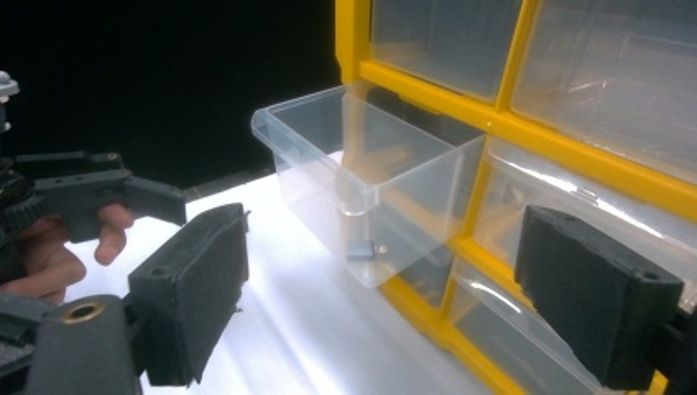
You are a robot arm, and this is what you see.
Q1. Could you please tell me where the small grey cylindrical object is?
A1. In the open clear drawer

Q2. How far back from the lens is the spot at pixel (x=293, y=56) in millimeters?
A2. 1270mm.

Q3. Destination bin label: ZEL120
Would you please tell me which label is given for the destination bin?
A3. ZEL120

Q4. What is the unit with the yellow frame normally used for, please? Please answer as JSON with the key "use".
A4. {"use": "storing and organising small items"}

Q5. How far off is the drawer located at (x=370, y=188) from the spot at pixel (x=203, y=227) in millimeters?
A5. I get 100mm.

Q6. what is distance of the drawer located at (x=370, y=188) to the camera
Answer in millimeters.
A6. Roughly 170mm.

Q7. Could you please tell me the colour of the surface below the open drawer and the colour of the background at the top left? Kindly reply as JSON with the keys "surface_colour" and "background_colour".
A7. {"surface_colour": "white", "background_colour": "black"}

